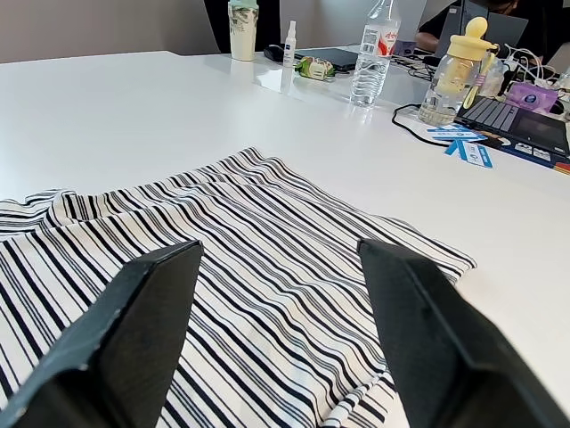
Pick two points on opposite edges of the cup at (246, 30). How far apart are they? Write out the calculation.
Physical size ≈ 7.7 cm
Edges: (230, 30), (256, 30)
Apparent size = 256 - 230 = 26 px
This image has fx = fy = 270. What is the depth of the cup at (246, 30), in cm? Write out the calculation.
Depth = focal length · physical size / apparent size = 270 · 7.7 / 26 = 80.0 cm
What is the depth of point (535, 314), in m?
0.24
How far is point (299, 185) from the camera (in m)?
0.34
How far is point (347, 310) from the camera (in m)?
0.21
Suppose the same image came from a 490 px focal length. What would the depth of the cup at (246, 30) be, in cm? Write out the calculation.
Depth = focal length · physical size / apparent size = 490 · 7.7 / 26 = 145.1 cm
